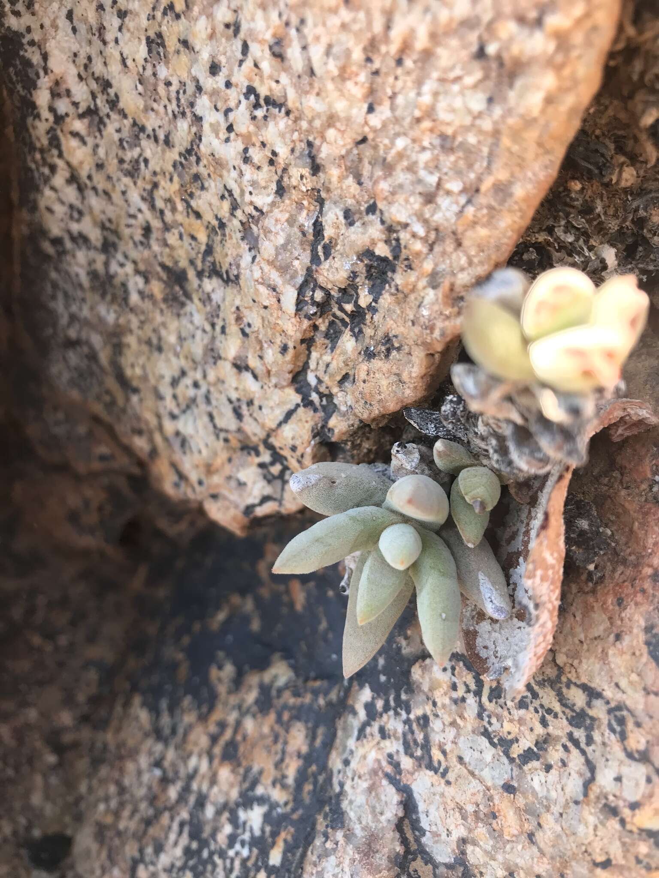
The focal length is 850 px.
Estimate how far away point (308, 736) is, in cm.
19.4
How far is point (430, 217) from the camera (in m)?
0.134
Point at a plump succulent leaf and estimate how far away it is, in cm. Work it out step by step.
Pixel: (437, 597)
Endpoints: (432, 534), (443, 664)
Size in pixels = sqrt((443 - 432)**2 + (664 - 534)**2) = 130 px
Actual size ~ 2.1 cm
Depth = focal length * actual size / size in pixels = 850 * 2.1 / 130 = 13.7 cm
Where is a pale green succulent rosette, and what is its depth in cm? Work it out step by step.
Pixel: (401, 549)
Endpoints: (291, 485), (509, 598)
Size in pixels = sqrt((509 - 291)**2 + (598 - 485)**2) = 246 px
Actual size ~ 4.1 cm
Depth = focal length * actual size / size in pixels = 850 * 4.1 / 246 = 14.2 cm
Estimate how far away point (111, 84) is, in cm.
17.1
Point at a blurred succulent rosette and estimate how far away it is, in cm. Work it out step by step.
Pixel: (541, 364)
Endpoints: (487, 459), (590, 280)
Size in pixels = sqrt((590 - 487)**2 + (459 - 280)**2) = 207 px
Actual size ~ 3.0 cm
Depth = focal length * actual size / size in pixels = 850 * 3.0 / 207 = 12.3 cm
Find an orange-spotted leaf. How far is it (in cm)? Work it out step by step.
Pixel: (579, 358)
Endpoints: (533, 363), (624, 353)
Size in pixels = sqrt((624 - 533)**2 + (363 - 353)**2) = 92 px
Actual size ~ 1.2 cm
Depth = focal length * actual size / size in pixels = 850 * 1.2 / 92 = 11.1 cm
